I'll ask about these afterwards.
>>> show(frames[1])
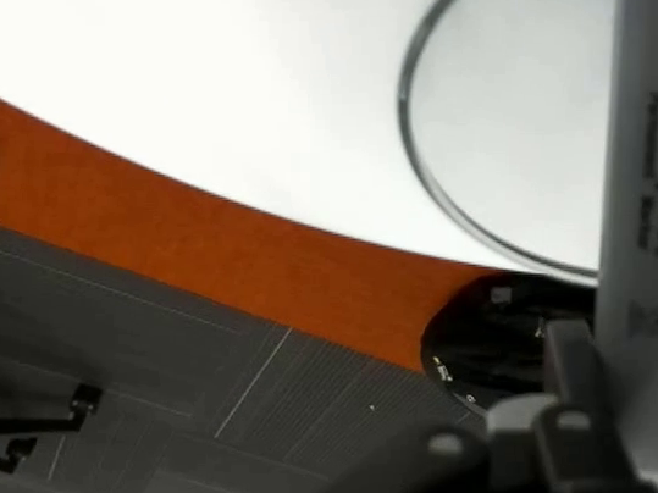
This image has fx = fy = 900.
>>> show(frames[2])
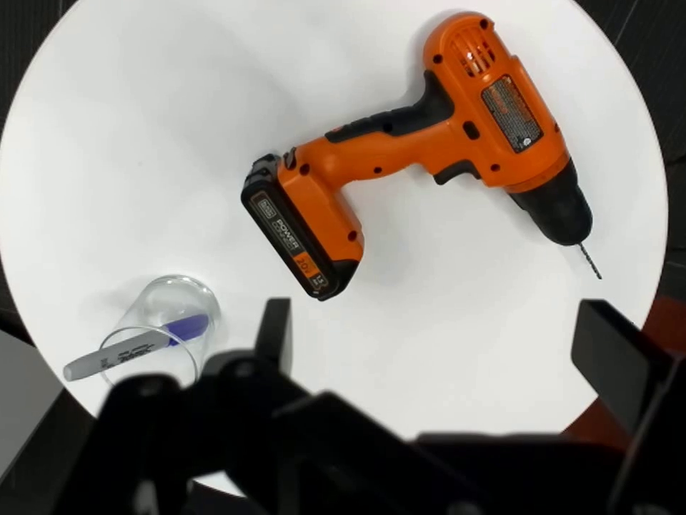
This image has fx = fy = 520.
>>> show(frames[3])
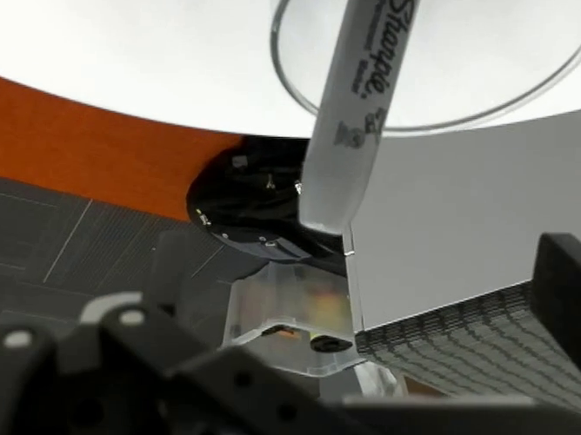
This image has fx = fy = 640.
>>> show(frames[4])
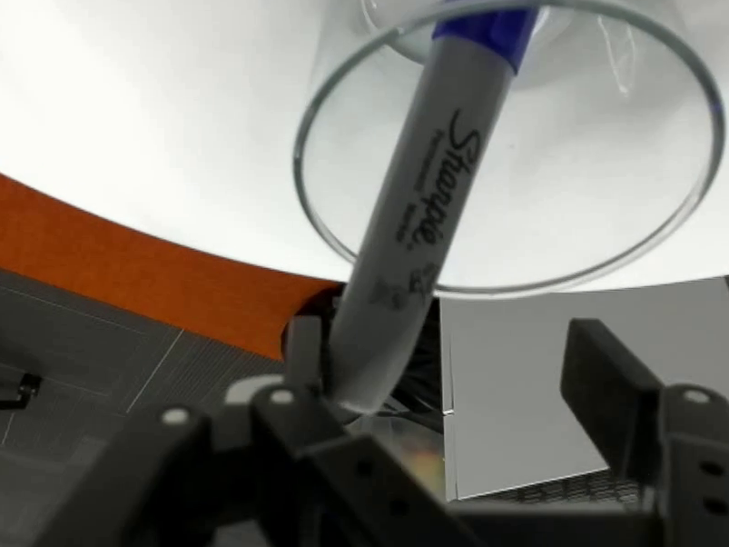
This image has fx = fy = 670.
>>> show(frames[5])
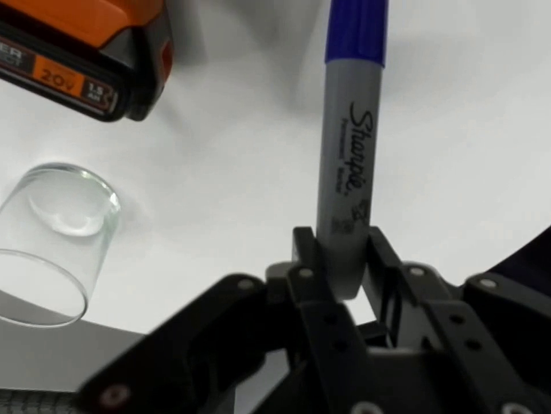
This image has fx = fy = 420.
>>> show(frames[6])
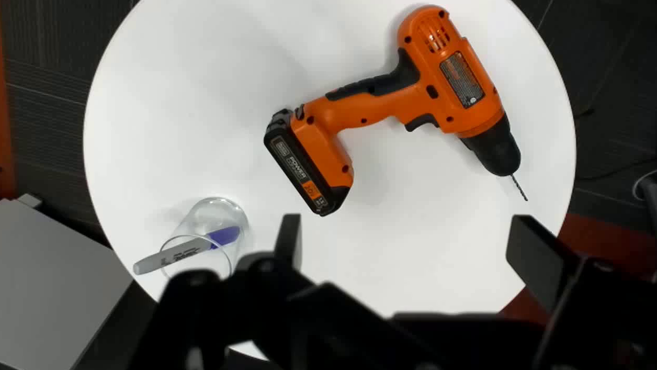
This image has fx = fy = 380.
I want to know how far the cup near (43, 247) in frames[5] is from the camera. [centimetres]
~26 cm.
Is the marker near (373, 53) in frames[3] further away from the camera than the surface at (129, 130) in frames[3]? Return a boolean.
False
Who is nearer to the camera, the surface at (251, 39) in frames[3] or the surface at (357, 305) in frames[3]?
The surface at (251, 39) in frames[3].
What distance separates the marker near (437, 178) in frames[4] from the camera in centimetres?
~14 cm.
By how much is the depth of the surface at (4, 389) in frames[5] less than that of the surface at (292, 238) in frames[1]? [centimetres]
63 cm.
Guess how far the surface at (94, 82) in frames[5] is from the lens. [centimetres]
~18 cm.
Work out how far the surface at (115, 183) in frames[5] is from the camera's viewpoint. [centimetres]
~32 cm.
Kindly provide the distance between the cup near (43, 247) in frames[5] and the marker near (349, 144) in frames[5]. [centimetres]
~22 cm.
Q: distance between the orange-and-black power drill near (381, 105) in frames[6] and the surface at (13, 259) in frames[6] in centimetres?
~130 cm.
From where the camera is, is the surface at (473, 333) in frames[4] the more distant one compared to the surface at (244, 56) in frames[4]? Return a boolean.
True
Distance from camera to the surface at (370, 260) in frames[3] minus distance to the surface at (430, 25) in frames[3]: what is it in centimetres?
~101 cm.
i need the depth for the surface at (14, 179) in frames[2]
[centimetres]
~44 cm.
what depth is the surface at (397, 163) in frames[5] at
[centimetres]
~31 cm.
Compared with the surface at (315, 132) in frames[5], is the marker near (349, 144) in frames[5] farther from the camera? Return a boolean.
False
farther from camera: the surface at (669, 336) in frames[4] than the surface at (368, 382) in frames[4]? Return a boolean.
True
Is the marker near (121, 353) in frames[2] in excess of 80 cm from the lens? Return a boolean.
False
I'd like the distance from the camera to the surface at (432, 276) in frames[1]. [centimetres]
~160 cm.
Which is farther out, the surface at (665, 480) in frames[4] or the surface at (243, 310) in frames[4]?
The surface at (243, 310) in frames[4].
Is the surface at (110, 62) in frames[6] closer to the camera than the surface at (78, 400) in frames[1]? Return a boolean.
True
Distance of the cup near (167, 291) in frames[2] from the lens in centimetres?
~47 cm.
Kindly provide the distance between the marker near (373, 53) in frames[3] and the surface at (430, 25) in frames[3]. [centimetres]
~3 cm.
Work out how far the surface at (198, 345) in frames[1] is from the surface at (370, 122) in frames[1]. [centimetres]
~177 cm.
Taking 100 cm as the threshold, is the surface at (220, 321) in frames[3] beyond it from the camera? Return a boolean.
True
